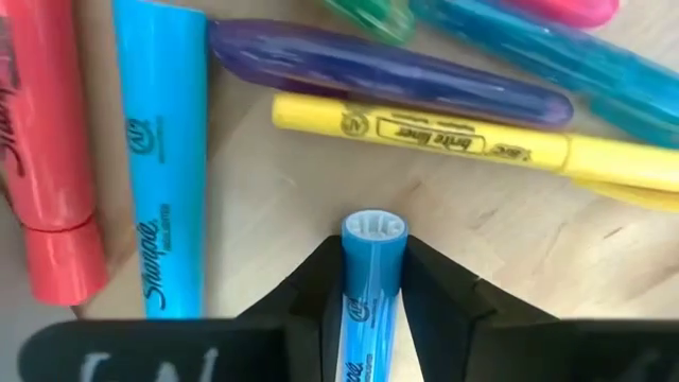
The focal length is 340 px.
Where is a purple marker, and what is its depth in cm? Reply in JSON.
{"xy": [387, 72], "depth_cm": 7.9}
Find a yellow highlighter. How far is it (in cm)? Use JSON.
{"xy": [467, 140], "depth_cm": 8.5}
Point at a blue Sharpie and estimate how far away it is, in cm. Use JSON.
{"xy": [161, 149], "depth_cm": 7.9}
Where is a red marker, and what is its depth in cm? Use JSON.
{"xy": [49, 149], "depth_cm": 8.0}
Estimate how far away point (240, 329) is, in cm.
3.5
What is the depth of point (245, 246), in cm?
11.1
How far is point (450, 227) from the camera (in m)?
0.108
